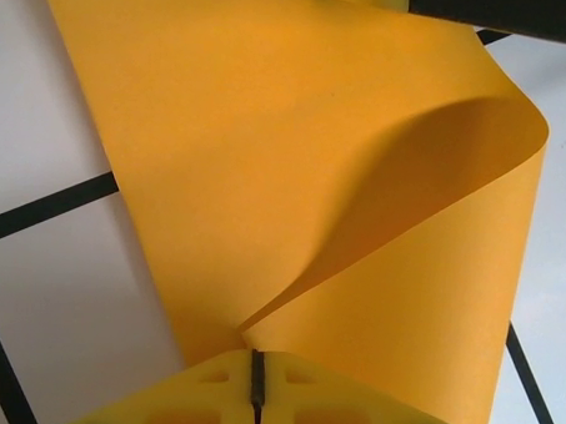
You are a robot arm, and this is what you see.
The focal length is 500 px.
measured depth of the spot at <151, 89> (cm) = 9.3
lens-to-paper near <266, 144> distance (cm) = 10.1
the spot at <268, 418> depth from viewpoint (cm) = 6.8
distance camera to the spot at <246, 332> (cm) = 9.7
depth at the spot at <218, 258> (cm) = 9.6
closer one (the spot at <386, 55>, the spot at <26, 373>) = spot at <26, 373>
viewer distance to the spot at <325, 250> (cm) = 10.4
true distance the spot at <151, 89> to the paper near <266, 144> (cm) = 2.5
